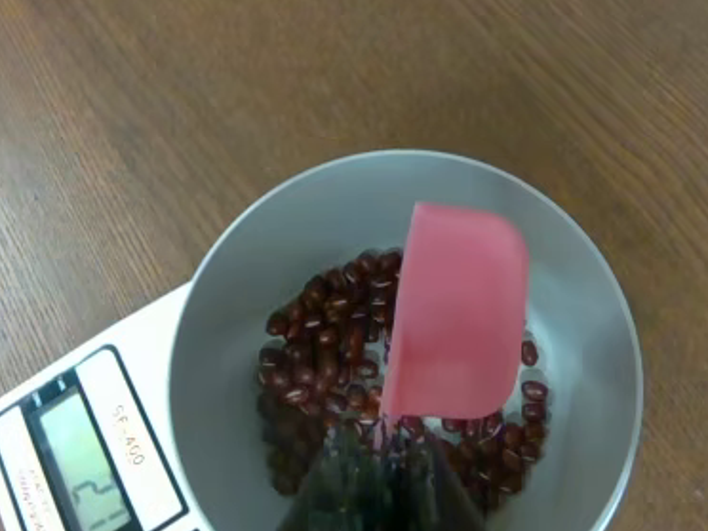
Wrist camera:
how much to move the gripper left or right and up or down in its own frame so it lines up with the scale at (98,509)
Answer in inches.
Go 4.0 in left and 4.0 in down.
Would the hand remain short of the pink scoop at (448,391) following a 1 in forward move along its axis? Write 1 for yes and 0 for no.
0
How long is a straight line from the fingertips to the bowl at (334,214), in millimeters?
107 mm from the fingertips.
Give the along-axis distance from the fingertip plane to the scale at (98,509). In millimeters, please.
The scale at (98,509): 79 mm.
